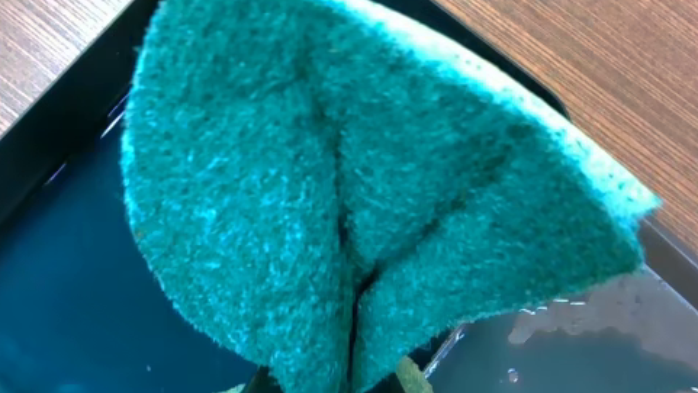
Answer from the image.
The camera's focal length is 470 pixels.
distance from camera to the spot at (19, 379) = 20.1cm
distance from camera to the spot at (663, 58) = 27.0cm
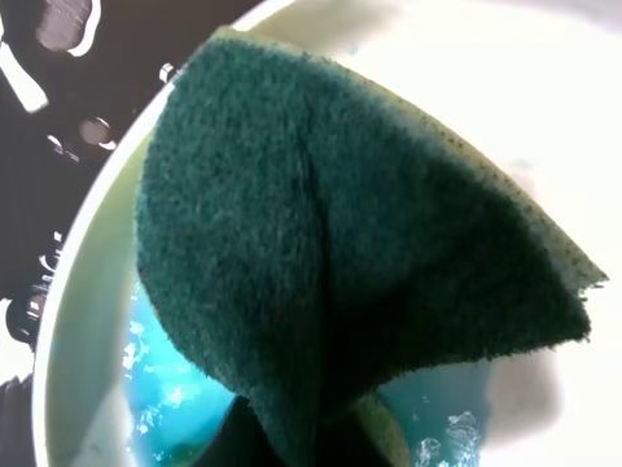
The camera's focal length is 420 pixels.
distance from camera to the spot at (559, 164) = 10.7cm
distance from camera to the spot at (153, 435) = 9.6cm
